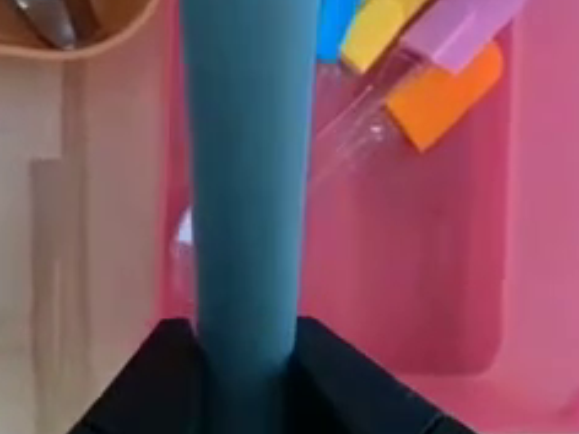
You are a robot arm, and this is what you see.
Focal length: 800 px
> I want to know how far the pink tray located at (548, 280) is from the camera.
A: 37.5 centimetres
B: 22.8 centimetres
A: 37.5 centimetres
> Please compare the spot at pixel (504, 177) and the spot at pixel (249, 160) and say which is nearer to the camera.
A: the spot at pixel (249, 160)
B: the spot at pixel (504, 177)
A: the spot at pixel (249, 160)
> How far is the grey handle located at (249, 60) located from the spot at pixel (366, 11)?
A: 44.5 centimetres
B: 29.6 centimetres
B: 29.6 centimetres
